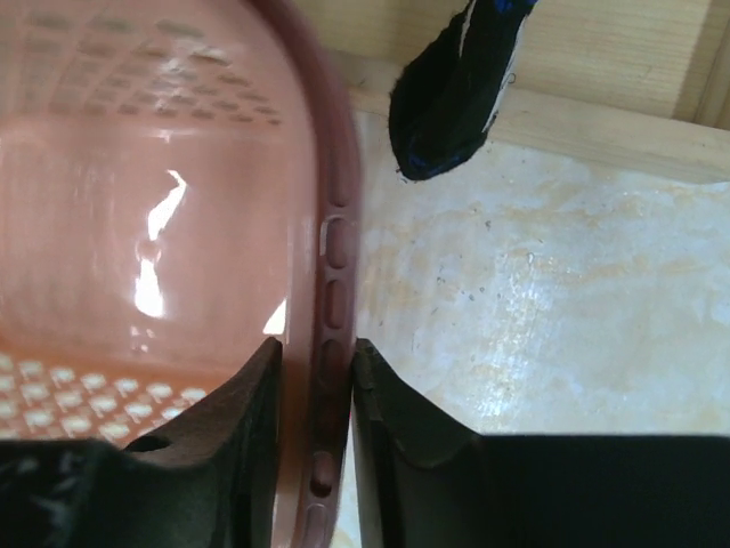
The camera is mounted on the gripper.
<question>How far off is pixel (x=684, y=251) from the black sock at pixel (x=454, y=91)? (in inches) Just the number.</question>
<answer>7.2</answer>
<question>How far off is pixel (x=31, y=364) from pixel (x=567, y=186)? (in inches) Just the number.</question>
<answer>13.0</answer>
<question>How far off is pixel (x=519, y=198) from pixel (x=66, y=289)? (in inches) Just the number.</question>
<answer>11.1</answer>
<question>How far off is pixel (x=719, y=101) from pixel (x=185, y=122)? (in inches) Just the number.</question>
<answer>10.5</answer>
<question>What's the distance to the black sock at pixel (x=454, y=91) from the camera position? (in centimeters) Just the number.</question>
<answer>17.2</answer>
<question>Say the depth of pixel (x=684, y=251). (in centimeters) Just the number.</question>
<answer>27.5</answer>
